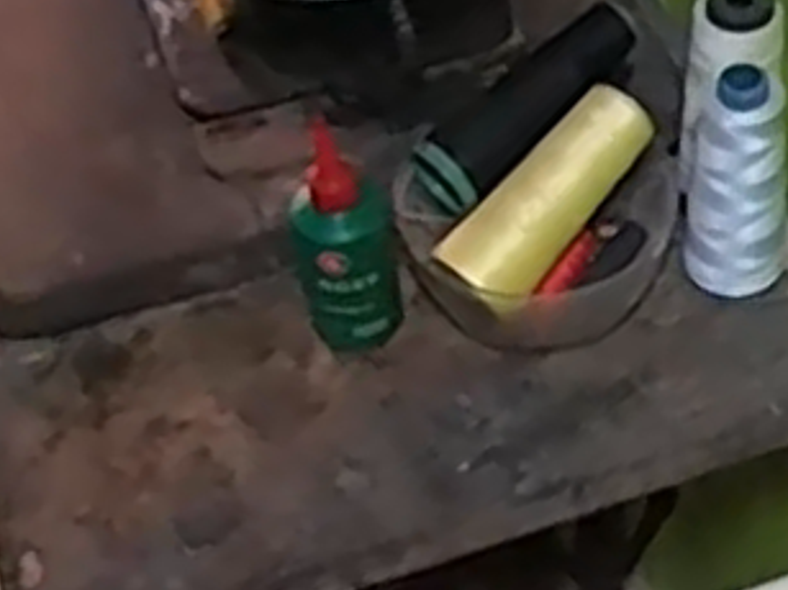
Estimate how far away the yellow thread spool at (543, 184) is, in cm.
71.2
